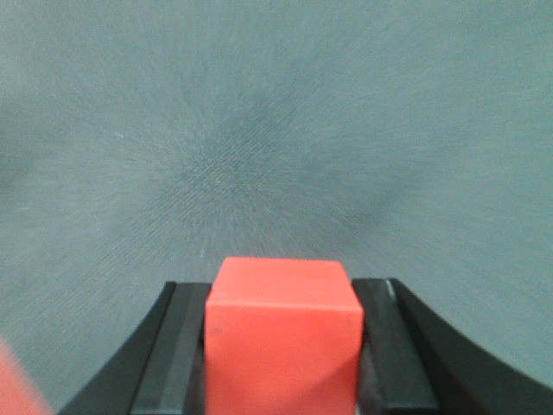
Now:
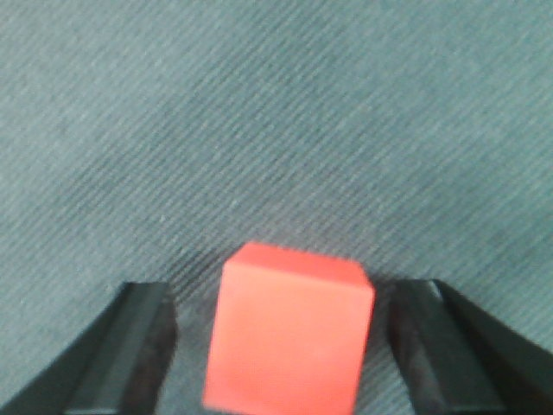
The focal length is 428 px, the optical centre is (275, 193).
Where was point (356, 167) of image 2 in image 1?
[323, 193]
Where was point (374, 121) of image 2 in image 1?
[331, 173]
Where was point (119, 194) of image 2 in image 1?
[212, 206]
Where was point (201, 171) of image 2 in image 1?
[251, 196]
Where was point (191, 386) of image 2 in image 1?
hidden
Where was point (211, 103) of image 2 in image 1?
[257, 165]
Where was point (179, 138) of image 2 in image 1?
[241, 181]
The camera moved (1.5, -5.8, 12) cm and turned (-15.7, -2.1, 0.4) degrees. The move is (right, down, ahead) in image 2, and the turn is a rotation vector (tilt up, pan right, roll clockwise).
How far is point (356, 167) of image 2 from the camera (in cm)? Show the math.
Match in image 1: (323, 193)
Lens distortion: small
Without the rotation = (323, 193) rotated by (15.7, 2.1, -0.4) degrees = (341, 72)
Parallax in y = 72 - 167 = -95 px
Pixels from centre = 72 - 193 = -121 px
Depth = (focal length · move down - pixels from centre · move ahead) / parallax = (428 · (-5.8) - (-121) · 12) / (-95) = (-2482.4 - (-1452)) / (-95) = -1030.4 / (-95) = 10.8 cm
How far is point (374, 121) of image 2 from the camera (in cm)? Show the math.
Match in image 1: (331, 173)
Lens distortion: small
Without the rotation = (331, 173) rotated by (15.7, 2.1, -0.4) degrees = (350, 50)
Parallax in y = 50 - 121 = -71 px
Pixels from centre = 50 - 193 = -143 px
Depth = (focal length · move down - pixels from centre · move ahead) / parallax = (428 · (-5.8) - (-143) · 12) / (-71) = (-2482.4 - (-1716)) / (-71) = -766.4 / (-71) = 10.8 cm
